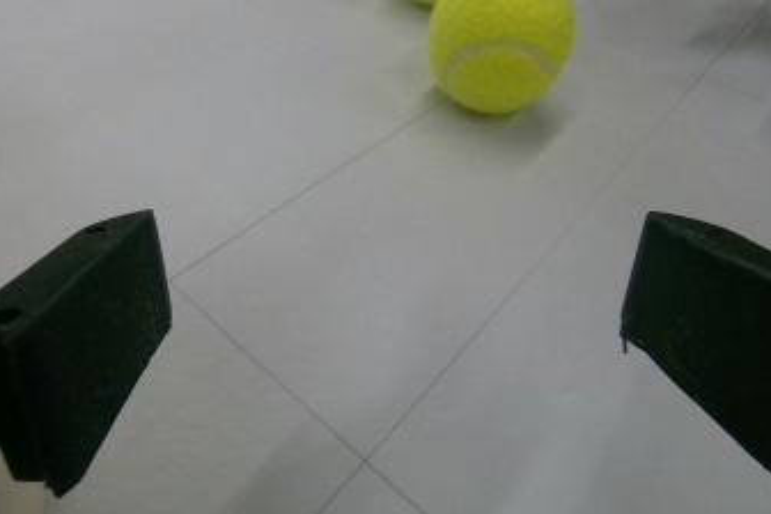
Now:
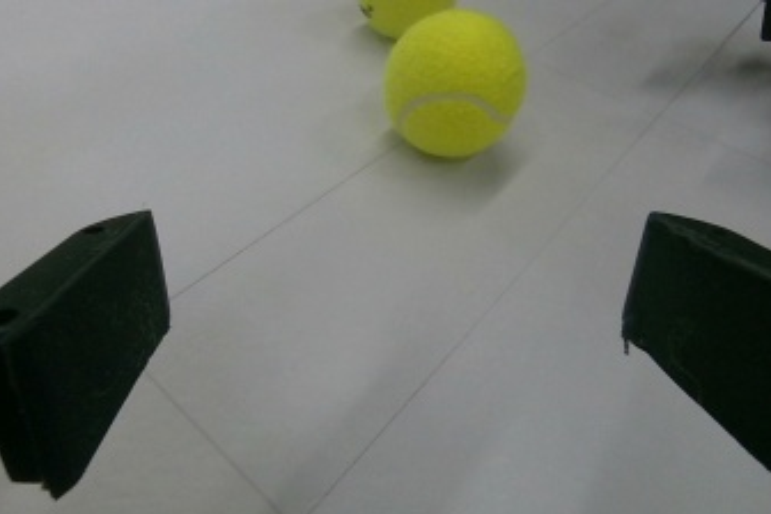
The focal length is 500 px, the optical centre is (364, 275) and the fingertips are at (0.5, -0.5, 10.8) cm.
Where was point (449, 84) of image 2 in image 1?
[499, 32]
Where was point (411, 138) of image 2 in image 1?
[455, 94]
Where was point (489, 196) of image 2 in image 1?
[532, 155]
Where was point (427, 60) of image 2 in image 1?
[477, 8]
